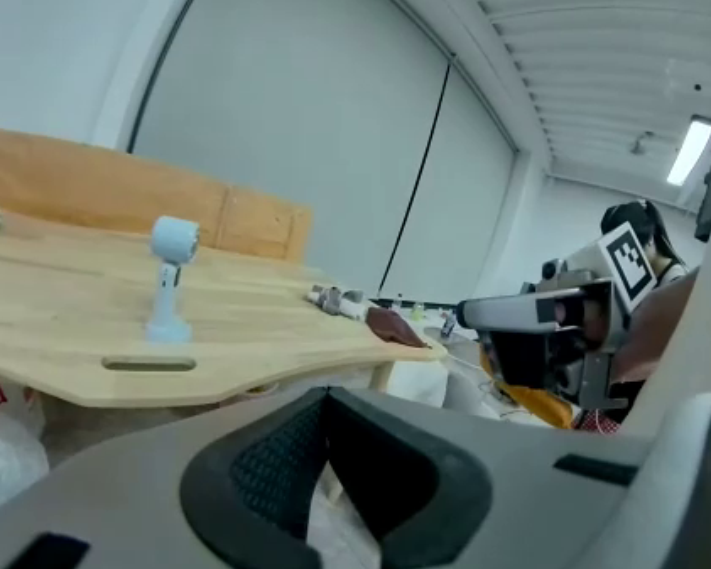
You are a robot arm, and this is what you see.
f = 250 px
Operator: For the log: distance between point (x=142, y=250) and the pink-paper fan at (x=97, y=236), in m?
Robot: I don't see any pink-paper fan in this image.
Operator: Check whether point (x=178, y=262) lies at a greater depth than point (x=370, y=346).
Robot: No
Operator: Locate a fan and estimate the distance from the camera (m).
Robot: (x=169, y=279), 0.302 m
